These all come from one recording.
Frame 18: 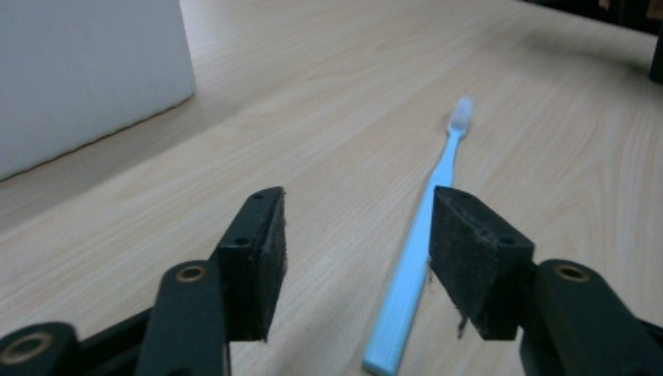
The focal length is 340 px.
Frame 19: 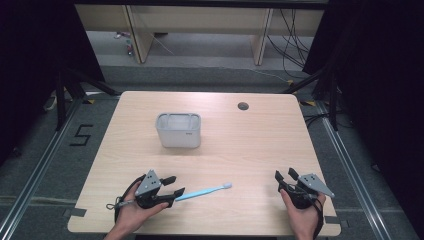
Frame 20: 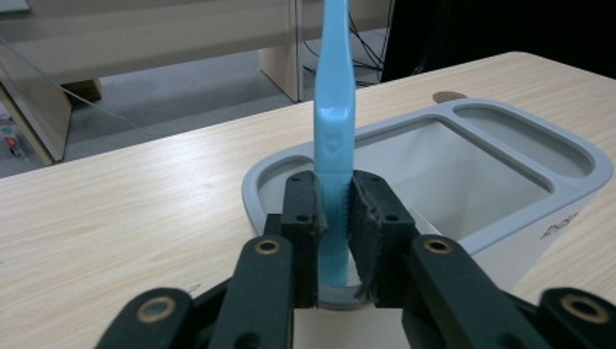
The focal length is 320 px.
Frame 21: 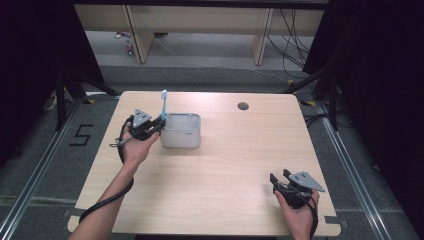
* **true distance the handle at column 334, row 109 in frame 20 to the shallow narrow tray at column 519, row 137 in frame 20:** 11.8 cm
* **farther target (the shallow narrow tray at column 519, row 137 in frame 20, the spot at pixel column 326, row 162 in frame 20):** The shallow narrow tray at column 519, row 137 in frame 20
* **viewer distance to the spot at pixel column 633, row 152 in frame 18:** 22.9 cm
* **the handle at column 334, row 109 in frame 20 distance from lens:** 9.6 cm
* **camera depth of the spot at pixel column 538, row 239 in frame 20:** 10.7 cm
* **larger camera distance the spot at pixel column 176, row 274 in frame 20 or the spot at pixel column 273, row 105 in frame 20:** The spot at pixel column 273, row 105 in frame 20
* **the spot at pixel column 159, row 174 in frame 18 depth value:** 18.5 cm
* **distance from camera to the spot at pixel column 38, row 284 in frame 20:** 21.7 cm
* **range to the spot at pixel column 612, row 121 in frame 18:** 25.3 cm
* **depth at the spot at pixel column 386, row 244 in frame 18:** 16.5 cm
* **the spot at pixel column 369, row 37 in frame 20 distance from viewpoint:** 166.2 cm
